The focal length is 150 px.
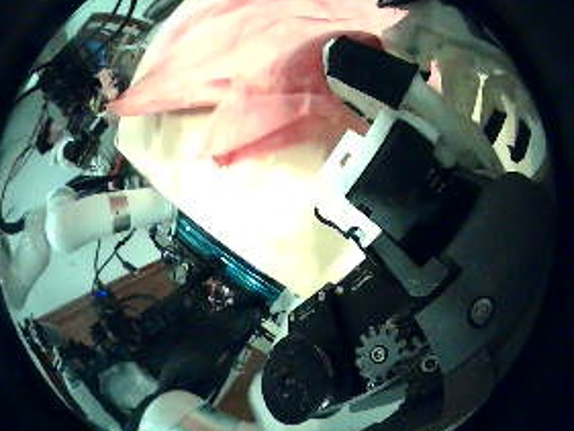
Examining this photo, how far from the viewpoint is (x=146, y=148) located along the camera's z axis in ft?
0.919

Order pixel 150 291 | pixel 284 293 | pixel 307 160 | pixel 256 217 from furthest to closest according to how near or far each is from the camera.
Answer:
pixel 150 291 → pixel 284 293 → pixel 256 217 → pixel 307 160

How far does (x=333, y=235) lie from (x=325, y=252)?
2.6 centimetres

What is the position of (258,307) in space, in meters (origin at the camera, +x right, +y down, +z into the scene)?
(-0.062, 0.211, 0.316)

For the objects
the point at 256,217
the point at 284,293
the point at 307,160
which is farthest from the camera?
the point at 284,293

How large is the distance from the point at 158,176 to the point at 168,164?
5.6cm

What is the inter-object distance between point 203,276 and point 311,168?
0.986 feet

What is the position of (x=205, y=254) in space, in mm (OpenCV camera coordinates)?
(-205, 100, 351)

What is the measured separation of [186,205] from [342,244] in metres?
0.284

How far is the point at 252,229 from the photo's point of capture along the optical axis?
0.231m

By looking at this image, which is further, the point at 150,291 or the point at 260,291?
the point at 150,291

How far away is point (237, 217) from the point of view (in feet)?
0.767

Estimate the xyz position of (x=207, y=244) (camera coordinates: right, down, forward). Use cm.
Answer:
(-19.1, 7.1, 33.8)

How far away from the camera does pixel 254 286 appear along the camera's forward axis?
31.9cm

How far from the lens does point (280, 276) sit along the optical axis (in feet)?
0.768

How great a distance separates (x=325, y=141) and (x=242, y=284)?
0.331 metres

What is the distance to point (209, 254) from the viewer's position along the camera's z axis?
34.5cm

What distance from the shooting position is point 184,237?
360 mm

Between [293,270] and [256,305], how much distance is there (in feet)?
0.566

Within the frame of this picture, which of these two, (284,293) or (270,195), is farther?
(284,293)

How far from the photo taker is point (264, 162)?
0.662 ft

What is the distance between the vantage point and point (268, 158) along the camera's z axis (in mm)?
199

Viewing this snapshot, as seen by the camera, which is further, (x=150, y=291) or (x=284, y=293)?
(x=150, y=291)
